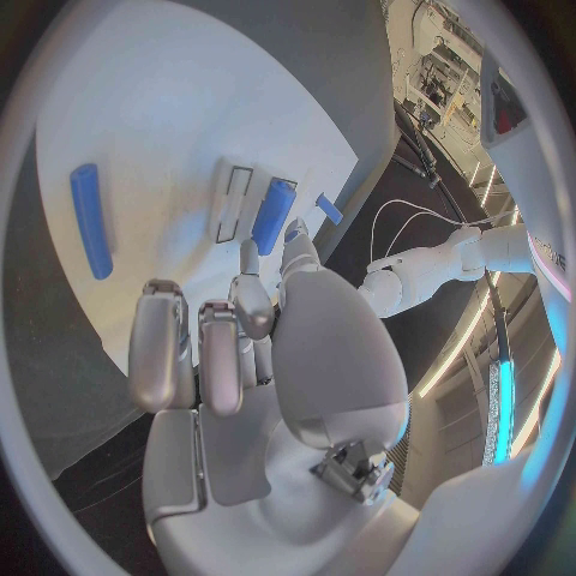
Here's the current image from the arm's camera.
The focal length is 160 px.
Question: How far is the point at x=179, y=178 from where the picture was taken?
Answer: 3 inches

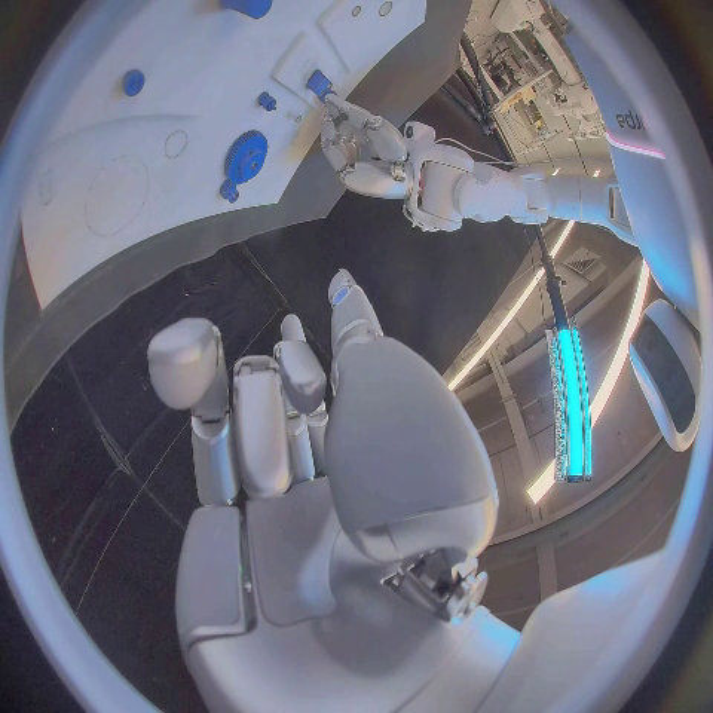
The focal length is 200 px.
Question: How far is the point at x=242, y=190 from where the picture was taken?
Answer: 10 inches

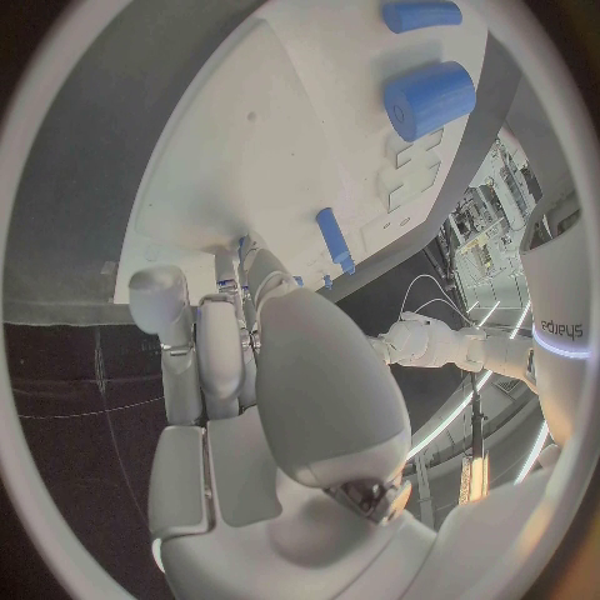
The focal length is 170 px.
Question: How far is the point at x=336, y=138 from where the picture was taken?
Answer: 4 inches

